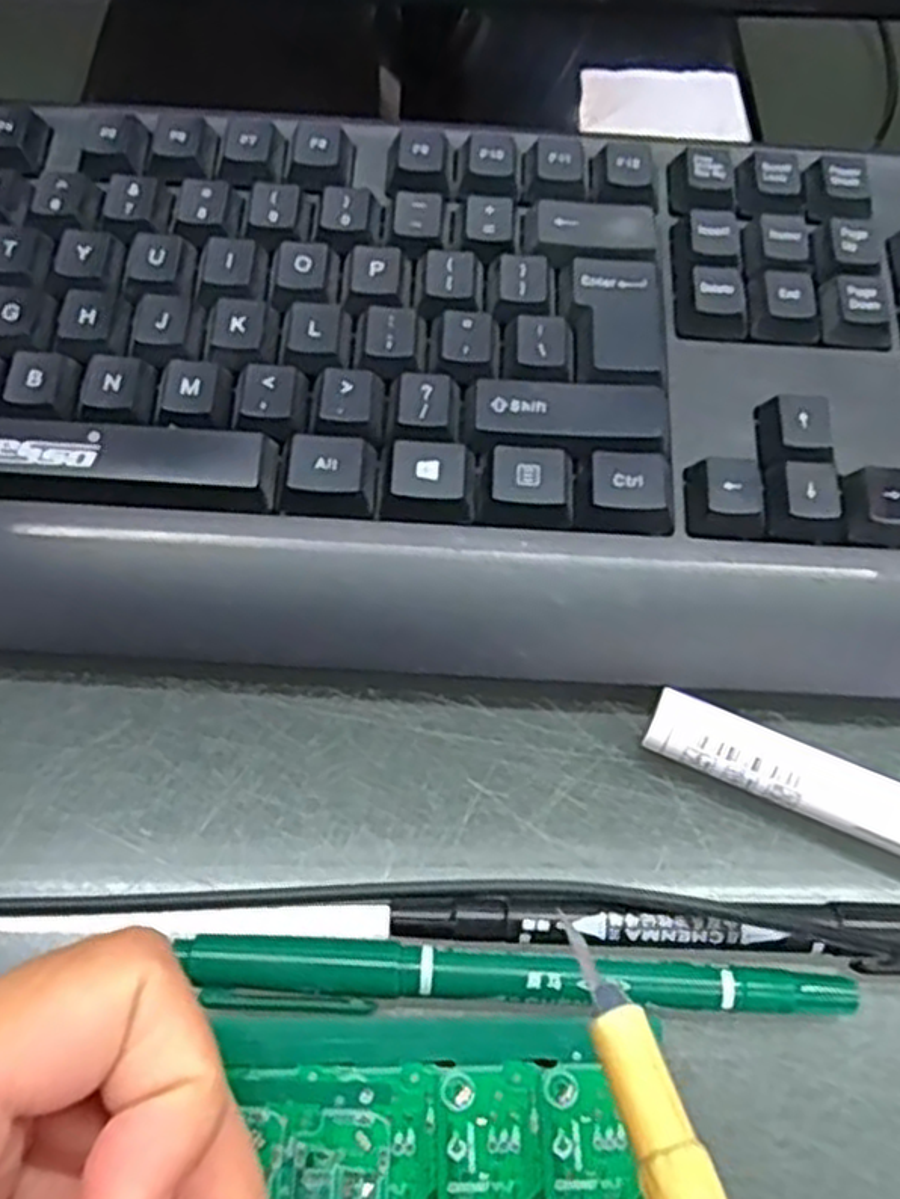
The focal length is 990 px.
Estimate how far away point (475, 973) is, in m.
0.20
